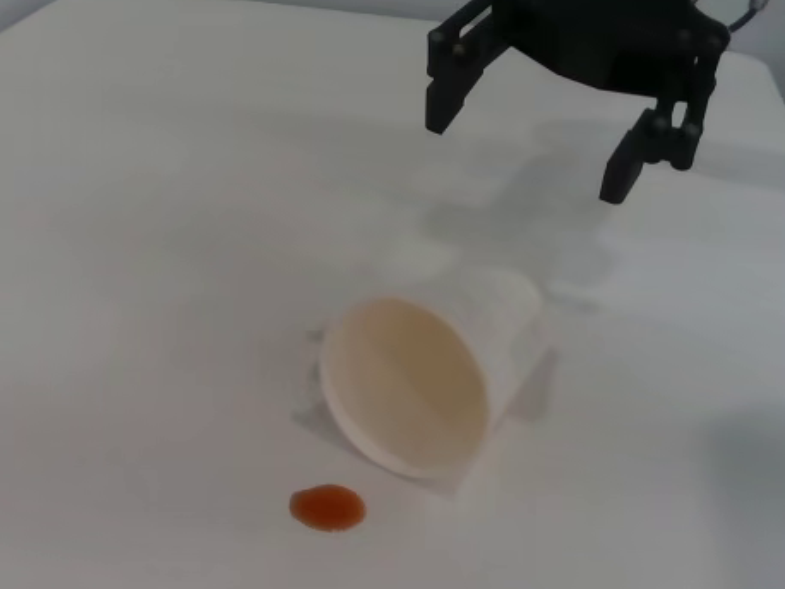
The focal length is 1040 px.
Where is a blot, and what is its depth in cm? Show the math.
Pixel: (326, 505)
Edges: (290, 508), (365, 508)
Span in pixels = 365 - 290 = 75 px
Real span ≈ 2.7 cm
Depth = focal length · real span / span in pixels = 1040 · 2.7 / 75 = 37.4 cm
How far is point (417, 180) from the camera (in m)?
0.628
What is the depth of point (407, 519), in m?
0.376
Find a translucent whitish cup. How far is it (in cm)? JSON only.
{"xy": [424, 367], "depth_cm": 42.9}
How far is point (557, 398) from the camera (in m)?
0.446
